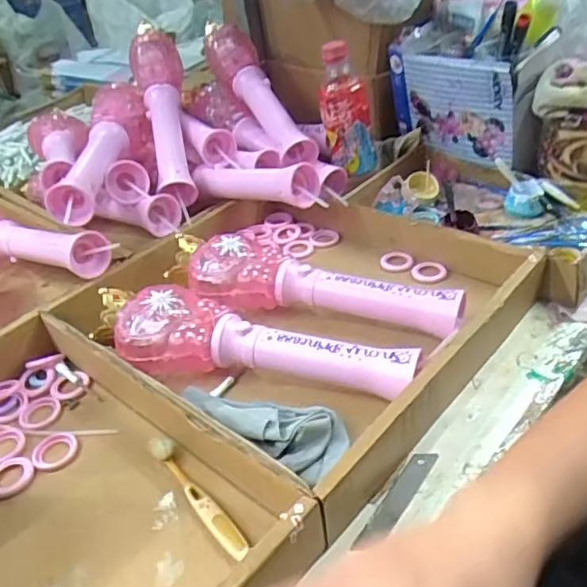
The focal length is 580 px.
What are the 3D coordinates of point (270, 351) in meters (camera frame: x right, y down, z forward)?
(-0.020, 0.050, 0.511)

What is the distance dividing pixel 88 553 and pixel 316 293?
30.0 cm

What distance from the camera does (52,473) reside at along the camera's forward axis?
0.479m

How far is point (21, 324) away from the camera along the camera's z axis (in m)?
0.577

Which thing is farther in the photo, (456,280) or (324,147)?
(324,147)

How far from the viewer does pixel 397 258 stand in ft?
2.207

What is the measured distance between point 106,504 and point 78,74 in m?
1.095

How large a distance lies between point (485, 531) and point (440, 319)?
11.71 inches

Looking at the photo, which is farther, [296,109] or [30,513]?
[296,109]

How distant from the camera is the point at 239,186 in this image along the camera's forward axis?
715mm

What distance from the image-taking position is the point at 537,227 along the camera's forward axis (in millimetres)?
680

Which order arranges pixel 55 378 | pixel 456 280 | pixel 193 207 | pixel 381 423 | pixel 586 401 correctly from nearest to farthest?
pixel 586 401
pixel 381 423
pixel 55 378
pixel 456 280
pixel 193 207

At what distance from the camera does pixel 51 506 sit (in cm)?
45.7

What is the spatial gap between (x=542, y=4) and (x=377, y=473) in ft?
1.842

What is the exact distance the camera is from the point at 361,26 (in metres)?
0.765

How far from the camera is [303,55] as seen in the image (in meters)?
0.878

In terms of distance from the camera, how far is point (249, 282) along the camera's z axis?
1.931 ft

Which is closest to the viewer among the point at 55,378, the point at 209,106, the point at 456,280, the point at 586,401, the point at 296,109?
the point at 586,401

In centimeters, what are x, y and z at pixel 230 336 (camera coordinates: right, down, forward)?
(-5.6, 3.9, 51.9)

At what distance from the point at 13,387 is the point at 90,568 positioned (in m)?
0.223

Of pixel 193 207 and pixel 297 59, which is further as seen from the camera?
pixel 297 59

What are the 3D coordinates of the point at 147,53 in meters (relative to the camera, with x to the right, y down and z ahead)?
(-0.198, -0.325, 0.790)

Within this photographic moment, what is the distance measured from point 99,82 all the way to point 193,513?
43.77 inches
